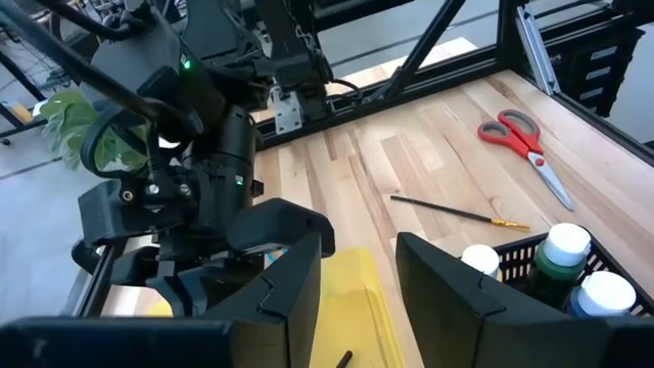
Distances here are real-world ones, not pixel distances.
[request] Please determine how far apart the point at (393, 229) and the point at (192, 171) are.
[reply] ~0.27 m
[request] Can you tell me which is farther away, the point at (33, 99) or the point at (22, 183)?
[reply] the point at (33, 99)
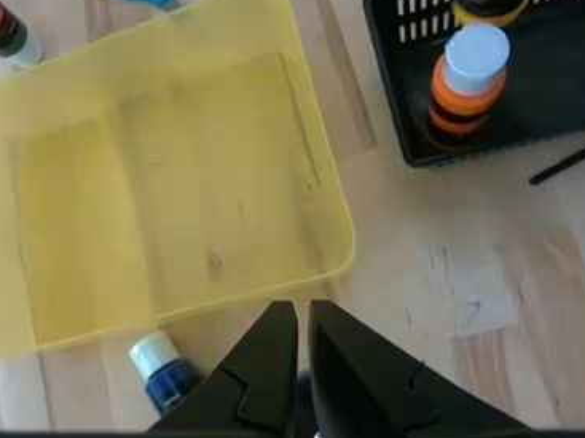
[request] Please determine how far apart the point at (187, 360) and the point at (349, 171) are.
[reply] ~0.16 m
[request] Can you tell me which is farther away, the point at (13, 303) or the point at (265, 376)?
[reply] the point at (13, 303)
